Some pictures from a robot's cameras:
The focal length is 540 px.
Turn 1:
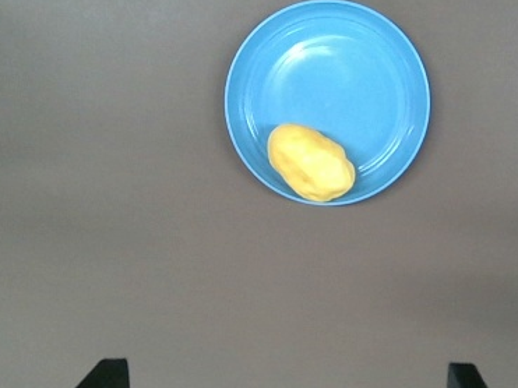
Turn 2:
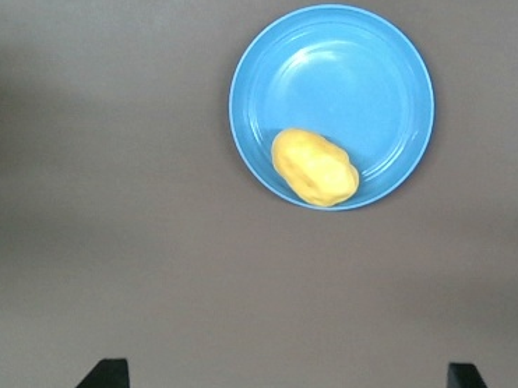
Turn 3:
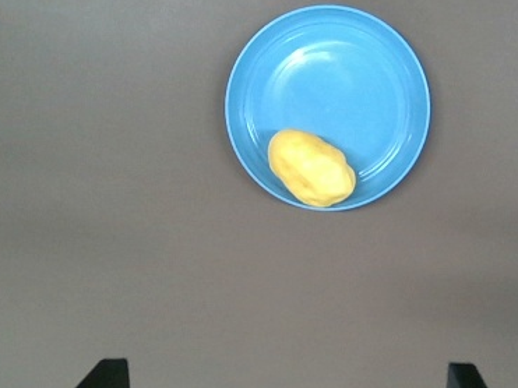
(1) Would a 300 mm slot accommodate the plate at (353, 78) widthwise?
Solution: Yep.
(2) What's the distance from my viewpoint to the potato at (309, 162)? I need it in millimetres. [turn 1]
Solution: 505 mm.
